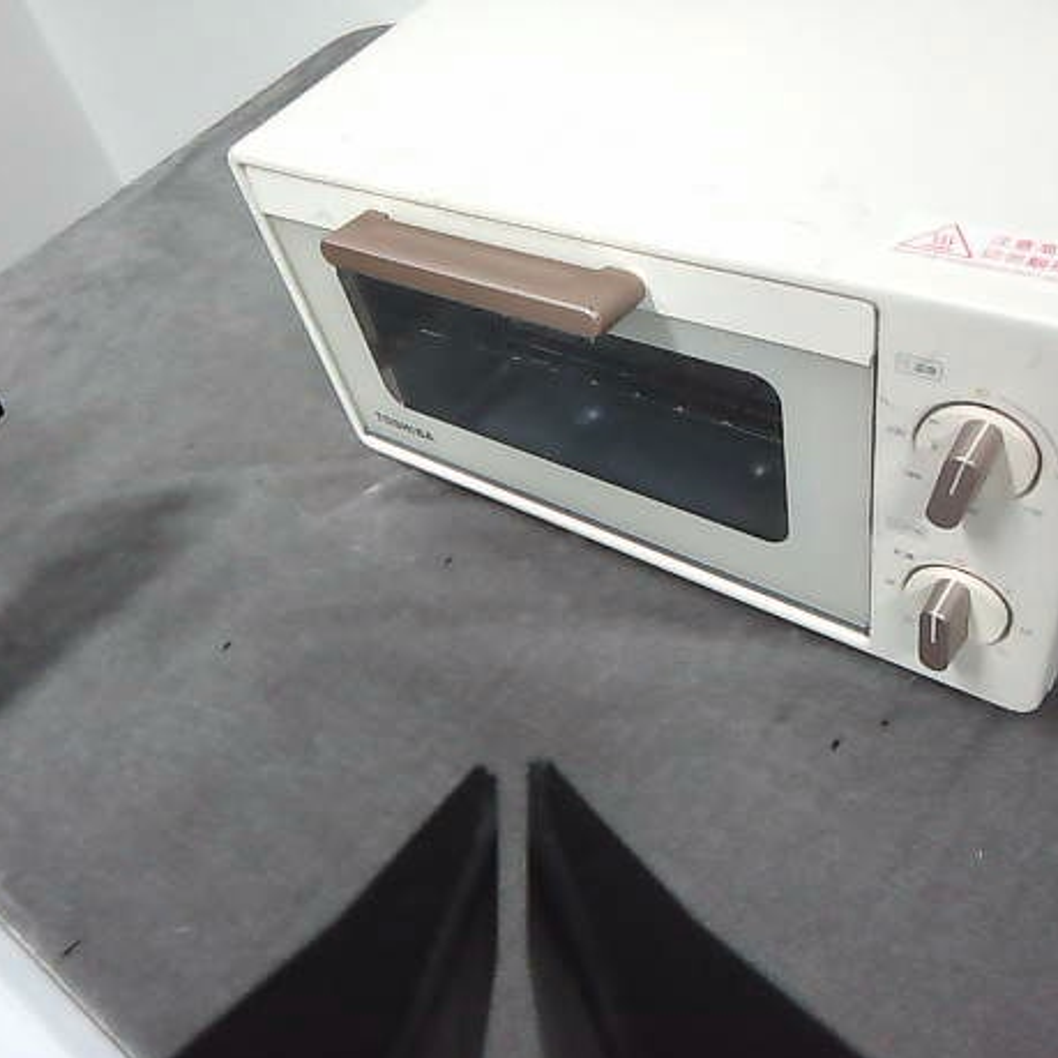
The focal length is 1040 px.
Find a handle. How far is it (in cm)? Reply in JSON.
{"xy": [568, 298], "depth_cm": 34.7}
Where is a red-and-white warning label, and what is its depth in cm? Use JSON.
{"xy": [1029, 254], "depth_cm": 28.8}
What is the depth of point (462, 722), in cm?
47.4
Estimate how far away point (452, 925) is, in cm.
8.5
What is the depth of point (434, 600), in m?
0.526
